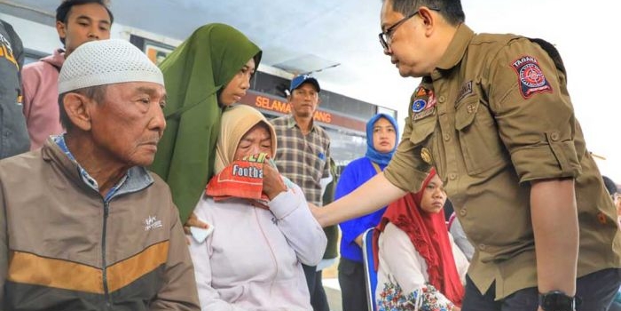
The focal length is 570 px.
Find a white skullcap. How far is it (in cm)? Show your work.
Position in the image: (106, 66)
Edges: (60, 69), (154, 64)
Span in the image = sqrt((154 - 60)**2 + (69 - 64)**2) = 94 px
Physical span ~ 21.1 cm
Depth = focal length * physical span / span in the image = 570 * 21.1 / 94 = 127.9 cm
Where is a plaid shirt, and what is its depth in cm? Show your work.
Position in the image: (302, 155)
Edges: (286, 115), (321, 204)
Span in the image = sqrt((321 - 286)**2 + (204 - 115)**2) = 96 px
Physical span ~ 45.3 cm
Depth = focal length * physical span / span in the image = 570 * 45.3 / 96 = 269.0 cm
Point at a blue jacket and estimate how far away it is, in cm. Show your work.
Position in the image: (362, 222)
Edges: (353, 260), (359, 158)
Span in the image = sqrt((359 - 353)**2 + (260 - 158)**2) = 102 px
Physical span ~ 47.5 cm
Depth = focal length * physical span / span in the image = 570 * 47.5 / 102 = 265.4 cm
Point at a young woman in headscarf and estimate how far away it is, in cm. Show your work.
Position in the image: (200, 106)
Edges: (181, 219), (224, 24)
Span in the image = sqrt((224 - 181)**2 + (219 - 24)**2) = 200 px
Physical span ~ 54.9 cm
Depth = focal length * physical span / span in the image = 570 * 54.9 / 200 = 156.5 cm
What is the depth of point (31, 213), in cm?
115.3
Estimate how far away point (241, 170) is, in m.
1.523
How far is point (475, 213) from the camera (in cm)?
129.6
